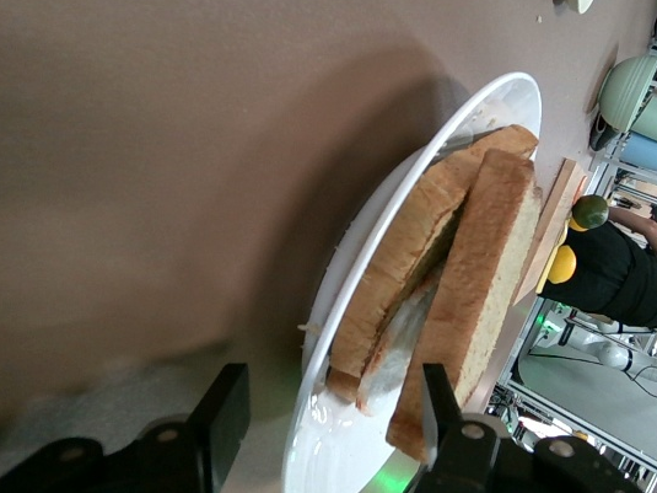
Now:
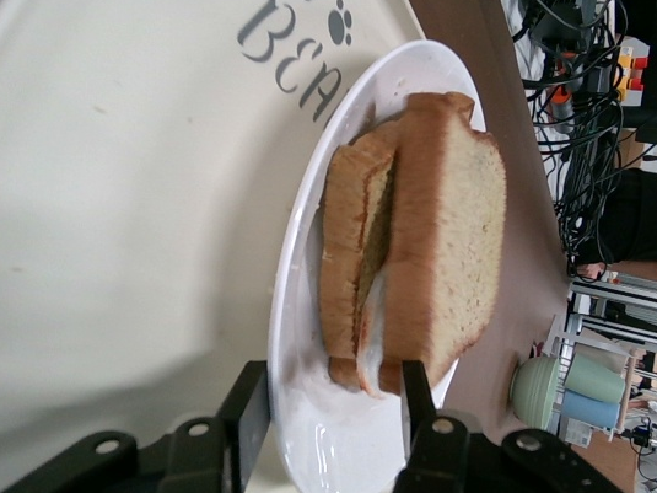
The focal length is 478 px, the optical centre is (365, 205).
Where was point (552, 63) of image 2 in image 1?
out of view
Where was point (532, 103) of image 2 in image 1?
out of view
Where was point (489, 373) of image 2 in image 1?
[609, 22]
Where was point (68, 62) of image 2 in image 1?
out of view
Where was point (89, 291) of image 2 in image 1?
out of view
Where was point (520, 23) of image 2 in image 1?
out of view
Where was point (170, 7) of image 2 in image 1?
out of view
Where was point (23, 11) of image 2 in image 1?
out of view
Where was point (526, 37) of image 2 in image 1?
out of view
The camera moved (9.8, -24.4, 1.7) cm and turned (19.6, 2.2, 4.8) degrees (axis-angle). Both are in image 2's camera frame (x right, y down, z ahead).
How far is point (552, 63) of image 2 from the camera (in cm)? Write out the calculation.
Same point in image 1: out of view, so can't triangulate
Depth by eye ≈ 55.9 cm
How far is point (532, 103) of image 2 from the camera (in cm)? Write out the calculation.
Same point in image 1: out of view, so can't triangulate
Depth by eye ≈ 59.9 cm
